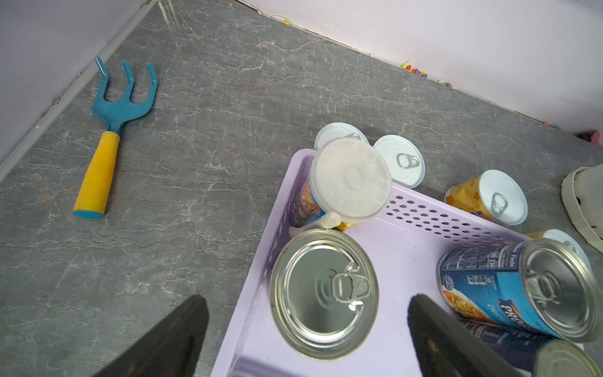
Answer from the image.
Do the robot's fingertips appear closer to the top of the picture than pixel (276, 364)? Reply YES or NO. YES.
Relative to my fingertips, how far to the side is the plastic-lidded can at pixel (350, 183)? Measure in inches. It's 1.4 inches right.
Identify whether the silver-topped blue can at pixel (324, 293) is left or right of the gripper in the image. It's right for the silver-topped blue can at pixel (324, 293).
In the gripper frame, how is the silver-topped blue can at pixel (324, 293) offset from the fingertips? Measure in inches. The fingertips will meet the silver-topped blue can at pixel (324, 293) after a gripper-frame move of 0.6 inches right, 1.7 inches down and 1.5 inches forward.
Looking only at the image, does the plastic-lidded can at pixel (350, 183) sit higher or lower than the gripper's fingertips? The plastic-lidded can at pixel (350, 183) is higher in the image.
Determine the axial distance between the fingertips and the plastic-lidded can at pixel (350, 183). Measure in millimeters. Estimated 81 millimeters.
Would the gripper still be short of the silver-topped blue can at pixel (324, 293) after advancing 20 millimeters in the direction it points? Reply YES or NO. YES.
